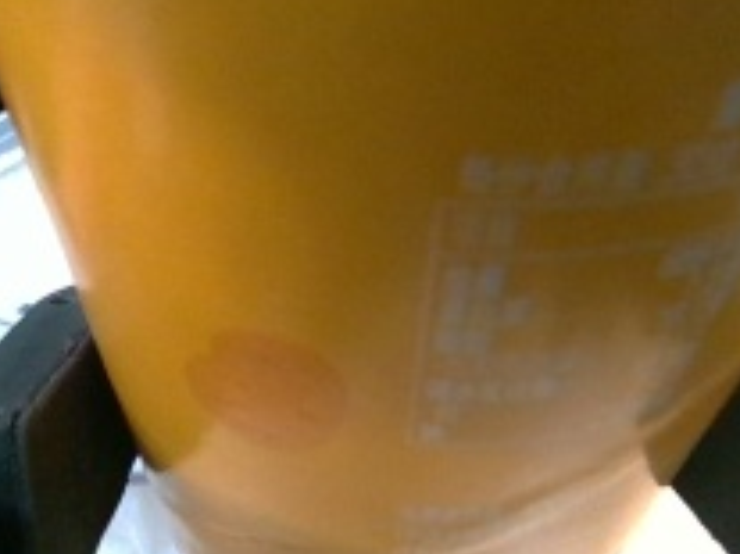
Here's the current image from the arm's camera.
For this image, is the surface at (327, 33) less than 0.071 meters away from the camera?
yes

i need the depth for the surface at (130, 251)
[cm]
5.5 centimeters

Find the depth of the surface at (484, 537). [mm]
73 millimeters

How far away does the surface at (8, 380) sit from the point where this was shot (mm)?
74 millimeters

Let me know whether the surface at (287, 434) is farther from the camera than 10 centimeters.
no

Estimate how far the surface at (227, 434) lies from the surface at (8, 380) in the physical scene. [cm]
2.5 centimeters

